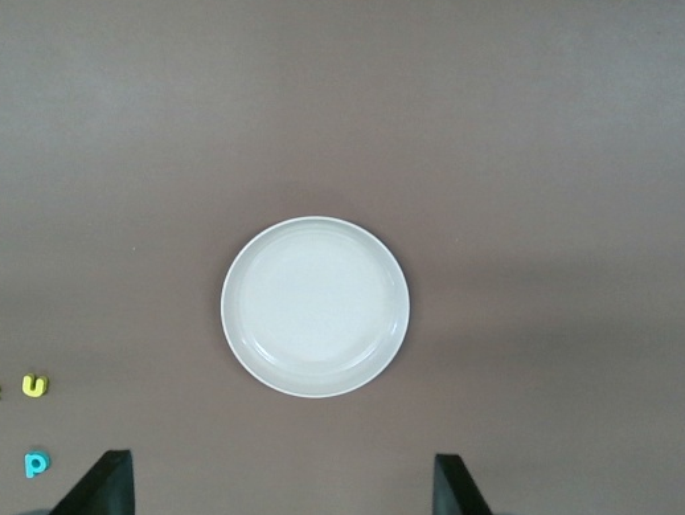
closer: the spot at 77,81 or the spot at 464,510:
spot at 464,510
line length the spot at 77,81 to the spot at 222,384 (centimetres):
35.4
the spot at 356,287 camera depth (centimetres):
55.6
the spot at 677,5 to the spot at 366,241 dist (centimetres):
37.7
